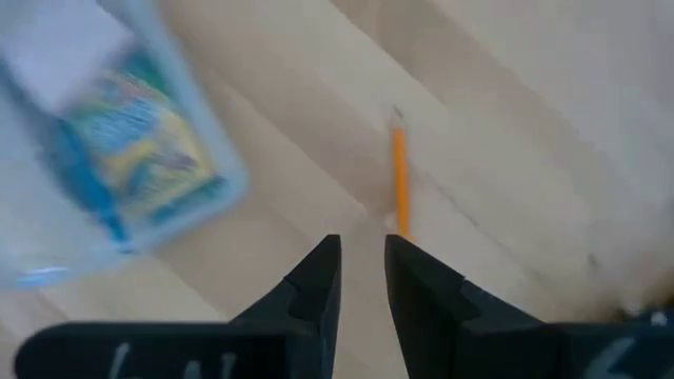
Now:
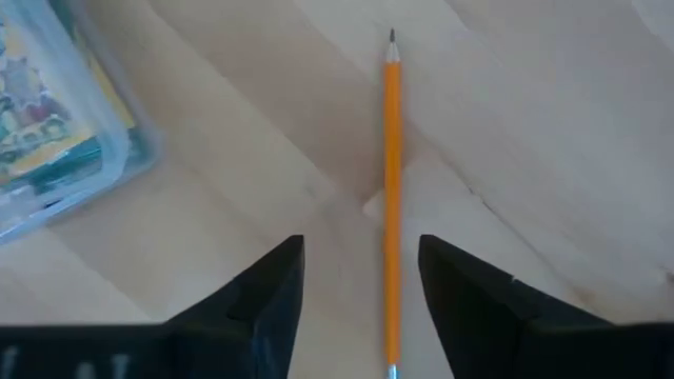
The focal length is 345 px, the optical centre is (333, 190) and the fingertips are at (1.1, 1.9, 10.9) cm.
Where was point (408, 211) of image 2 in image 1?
[416, 226]
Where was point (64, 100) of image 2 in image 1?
[193, 156]
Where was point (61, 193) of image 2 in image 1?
[181, 217]
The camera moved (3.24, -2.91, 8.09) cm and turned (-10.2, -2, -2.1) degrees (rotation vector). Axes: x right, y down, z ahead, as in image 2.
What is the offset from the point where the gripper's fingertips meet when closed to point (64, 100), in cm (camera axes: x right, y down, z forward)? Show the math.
Match in image 1: (193, 156)
Lens distortion: small
Without the rotation = (193, 156) rotated by (10.2, 2, 2.1) degrees = (205, 88)
Parallax in x = 205 - 64 = 141 px
Pixels from centre = 205 - 333 = -128 px
Depth = (focal length * move right - pixels from centre * move ahead) / parallax = (345 * 3.24 - (-128) * 8.09) / 141 = (1117.8 - (-1035.52)) / 141 = 2153.32 / 141 = 15.3 cm
Right of the camera: about -12.1 cm
Down from the camera: about -4.1 cm
From the fingertips = (right, down, depth) - fingertips = (-12.1, -4.1, 15.3) - (1.1, 1.9, 10.9) = (-13.2, -6.0, 4.4) cm
Between the fingers? no
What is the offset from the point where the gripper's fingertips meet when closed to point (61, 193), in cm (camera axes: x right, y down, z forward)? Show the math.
Match in image 1: (181, 217)
Lens distortion: small
Without the rotation = (181, 217) rotated by (10.2, 2, 2.1) degrees = (195, 150)
Parallax in x = 195 - 61 = 134 px
Pixels from centre = 195 - 333 = -138 px
Depth = (focal length * move right - pixels from centre * move ahead) / parallax = (345 * 3.24 - (-138) * 8.09) / 134 = (1117.8 - (-1116.42)) / 134 = 2234.22 / 134 = 16.7 cm
Right of the camera: about -13.4 cm
Down from the camera: about 0.1 cm
From the fingertips = (right, down, depth) - fingertips = (-13.4, 0.1, 16.7) - (1.1, 1.9, 10.9) = (-14.5, -1.8, 5.8) cm
Between the fingers? no
